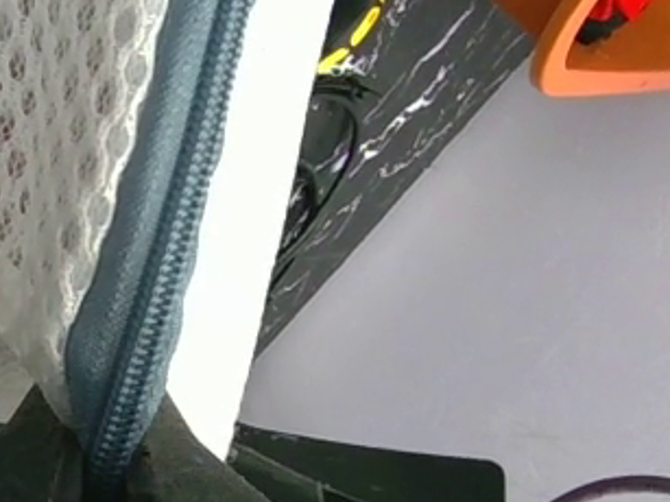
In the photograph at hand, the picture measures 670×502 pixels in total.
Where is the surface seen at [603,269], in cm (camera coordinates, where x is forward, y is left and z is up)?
(80.1, -20.2, -1.5)

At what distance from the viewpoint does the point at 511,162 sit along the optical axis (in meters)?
0.836

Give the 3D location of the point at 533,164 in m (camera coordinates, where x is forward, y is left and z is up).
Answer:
(0.831, -0.156, 0.070)

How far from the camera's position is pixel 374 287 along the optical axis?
0.839m

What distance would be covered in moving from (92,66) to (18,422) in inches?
1.67

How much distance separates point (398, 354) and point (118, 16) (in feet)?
2.412

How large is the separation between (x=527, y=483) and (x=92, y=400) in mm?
723

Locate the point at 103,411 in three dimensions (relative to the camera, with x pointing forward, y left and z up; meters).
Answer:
(0.099, 0.025, -0.017)

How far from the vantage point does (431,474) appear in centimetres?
28.7

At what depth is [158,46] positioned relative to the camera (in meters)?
0.101

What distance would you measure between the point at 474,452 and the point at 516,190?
0.710 ft

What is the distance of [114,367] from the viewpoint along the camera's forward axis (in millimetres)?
98

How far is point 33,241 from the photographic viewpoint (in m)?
0.103

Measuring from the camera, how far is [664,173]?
80.6 cm

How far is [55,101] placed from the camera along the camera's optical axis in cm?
10.4

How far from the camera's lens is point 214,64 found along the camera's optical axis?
10.2cm

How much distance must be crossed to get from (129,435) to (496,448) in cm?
71.7

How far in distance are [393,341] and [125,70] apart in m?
0.737
